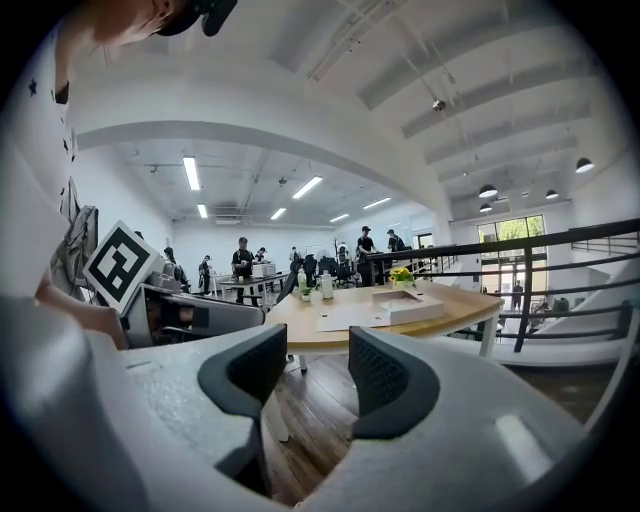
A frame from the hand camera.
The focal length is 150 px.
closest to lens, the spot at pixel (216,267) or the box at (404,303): the box at (404,303)
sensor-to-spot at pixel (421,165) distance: 3.4m
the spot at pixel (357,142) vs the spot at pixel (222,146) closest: the spot at pixel (357,142)
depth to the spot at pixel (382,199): 5.3m
